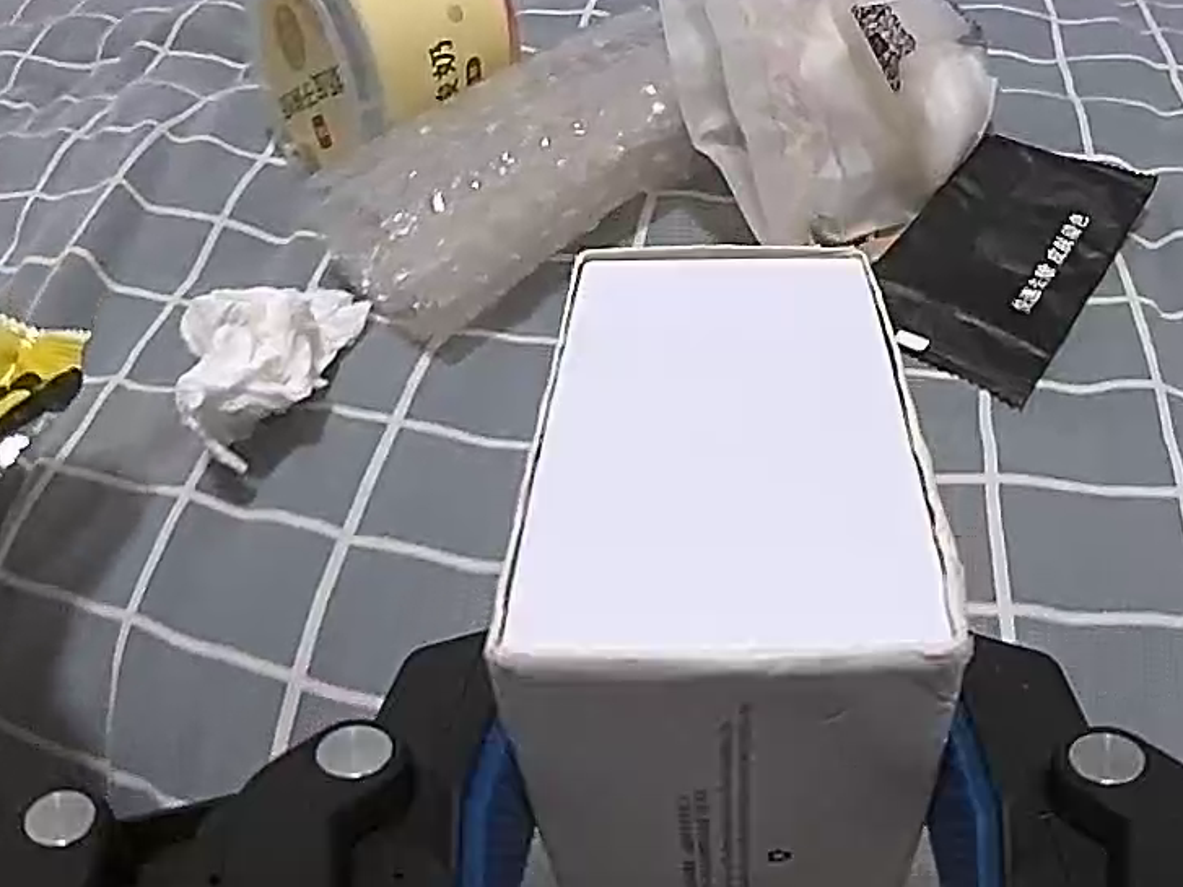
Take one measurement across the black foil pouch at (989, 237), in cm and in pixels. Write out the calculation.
Actual size ≈ 5.8 cm
Endpoints: (928, 200), (1088, 297)
Size in pixels = √((1088 - 928)² + (297 - 200)²) = 187 px
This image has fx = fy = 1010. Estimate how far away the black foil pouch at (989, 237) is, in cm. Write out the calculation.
Distance from the camera = focal length × actual size / size in pixels = 1010 × 5.8 / 187 = 31.3 cm
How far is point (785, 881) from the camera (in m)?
0.095
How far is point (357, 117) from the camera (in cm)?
28.4
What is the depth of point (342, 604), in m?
0.201
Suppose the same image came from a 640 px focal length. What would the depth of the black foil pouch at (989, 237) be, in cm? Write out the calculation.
Distance from the camera = focal length × actual size / size in pixels = 640 × 5.8 / 187 = 19.9 cm
